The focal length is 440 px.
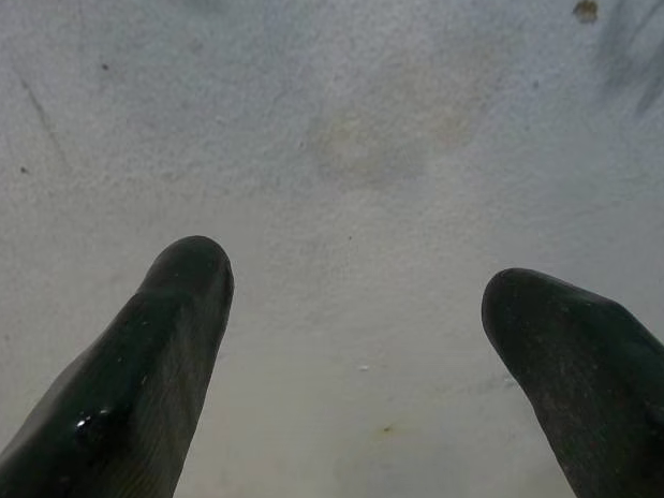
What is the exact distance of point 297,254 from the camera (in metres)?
0.18

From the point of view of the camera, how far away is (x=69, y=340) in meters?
0.20

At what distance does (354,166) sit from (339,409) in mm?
145

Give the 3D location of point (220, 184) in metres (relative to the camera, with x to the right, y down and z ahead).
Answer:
(-0.041, -0.024, 0.162)

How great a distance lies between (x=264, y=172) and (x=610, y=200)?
0.14 m

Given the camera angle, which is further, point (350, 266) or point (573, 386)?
point (350, 266)

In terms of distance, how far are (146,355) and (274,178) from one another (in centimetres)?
11.0

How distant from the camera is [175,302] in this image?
0.07 metres

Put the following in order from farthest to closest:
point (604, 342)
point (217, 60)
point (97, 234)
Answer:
point (97, 234), point (217, 60), point (604, 342)

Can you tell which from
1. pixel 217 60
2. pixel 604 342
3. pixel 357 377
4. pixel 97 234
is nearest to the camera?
pixel 604 342

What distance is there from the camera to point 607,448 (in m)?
0.07

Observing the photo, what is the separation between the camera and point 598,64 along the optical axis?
0.15m

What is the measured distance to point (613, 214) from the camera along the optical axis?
182 mm

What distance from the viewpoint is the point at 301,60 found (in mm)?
141

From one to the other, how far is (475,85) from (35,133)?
149 mm

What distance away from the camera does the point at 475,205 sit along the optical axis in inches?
7.02

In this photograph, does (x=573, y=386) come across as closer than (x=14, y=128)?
Yes

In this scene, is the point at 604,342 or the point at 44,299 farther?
the point at 44,299

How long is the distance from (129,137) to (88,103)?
15 mm

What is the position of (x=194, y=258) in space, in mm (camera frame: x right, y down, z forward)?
(-29, 2, 92)

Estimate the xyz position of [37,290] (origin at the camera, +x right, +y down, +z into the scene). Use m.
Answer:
(-0.123, 0.017, 0.182)

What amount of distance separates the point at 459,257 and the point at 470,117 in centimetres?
6.2

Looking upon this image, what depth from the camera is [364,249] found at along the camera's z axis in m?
0.19
